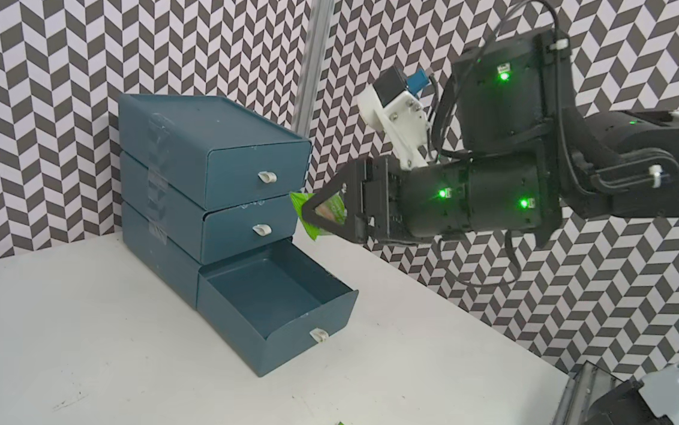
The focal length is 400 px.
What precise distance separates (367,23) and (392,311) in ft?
1.764

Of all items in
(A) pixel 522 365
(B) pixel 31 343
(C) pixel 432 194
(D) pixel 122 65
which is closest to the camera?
(C) pixel 432 194

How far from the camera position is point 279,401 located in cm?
46.1

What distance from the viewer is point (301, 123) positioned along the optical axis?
0.982m

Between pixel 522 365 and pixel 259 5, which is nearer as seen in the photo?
pixel 522 365

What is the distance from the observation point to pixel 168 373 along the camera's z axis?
45.0cm

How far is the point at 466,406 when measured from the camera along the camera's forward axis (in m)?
0.546

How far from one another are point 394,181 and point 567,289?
1.748 ft

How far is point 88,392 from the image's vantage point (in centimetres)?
39.7

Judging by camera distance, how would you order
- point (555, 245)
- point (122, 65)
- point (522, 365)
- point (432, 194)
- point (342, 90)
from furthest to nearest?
point (342, 90)
point (555, 245)
point (522, 365)
point (122, 65)
point (432, 194)

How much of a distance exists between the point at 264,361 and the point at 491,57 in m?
0.387

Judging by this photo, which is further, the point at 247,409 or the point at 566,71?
the point at 247,409

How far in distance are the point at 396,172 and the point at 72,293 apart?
0.464 m

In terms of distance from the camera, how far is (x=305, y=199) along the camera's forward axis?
1.371 ft

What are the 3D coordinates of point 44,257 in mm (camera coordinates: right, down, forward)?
(-442, 64, 562)

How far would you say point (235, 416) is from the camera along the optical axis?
0.425 metres

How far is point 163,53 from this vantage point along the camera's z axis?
2.146ft

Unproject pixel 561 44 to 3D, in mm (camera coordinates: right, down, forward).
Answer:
(138, -97, 283)

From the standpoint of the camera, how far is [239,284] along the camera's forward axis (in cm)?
63.3

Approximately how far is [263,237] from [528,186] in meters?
0.419

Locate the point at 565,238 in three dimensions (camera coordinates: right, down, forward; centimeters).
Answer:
(37.7, 4.5, 72.0)

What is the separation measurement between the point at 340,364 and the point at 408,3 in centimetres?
63.0

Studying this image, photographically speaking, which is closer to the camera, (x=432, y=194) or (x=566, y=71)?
(x=566, y=71)
